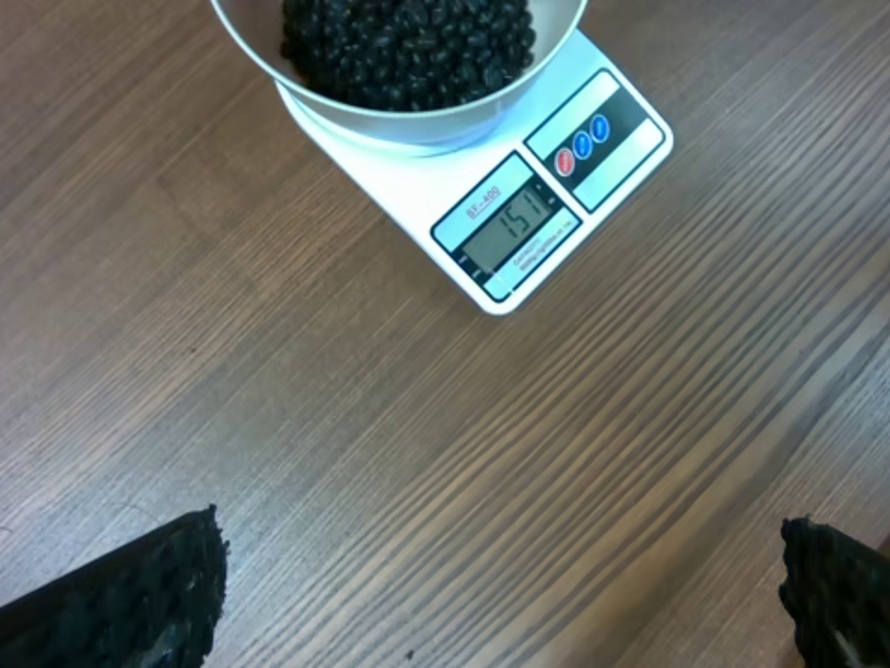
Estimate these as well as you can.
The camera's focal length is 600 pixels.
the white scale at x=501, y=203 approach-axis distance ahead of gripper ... 25.5cm
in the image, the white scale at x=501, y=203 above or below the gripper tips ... above
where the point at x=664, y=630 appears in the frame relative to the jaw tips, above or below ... below
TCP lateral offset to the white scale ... left by 0.9cm
